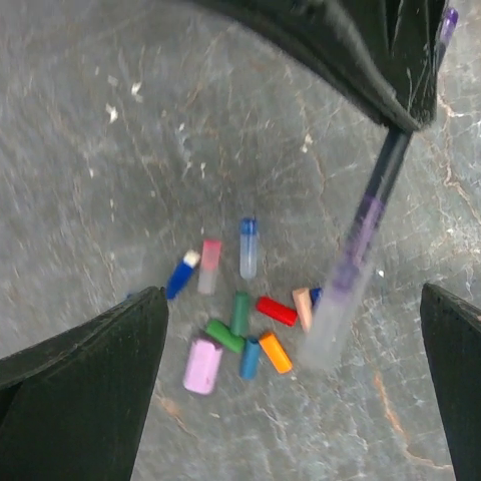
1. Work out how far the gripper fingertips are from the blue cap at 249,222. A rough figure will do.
The blue cap at 249,222 is located 17 cm from the end effector's fingertips.
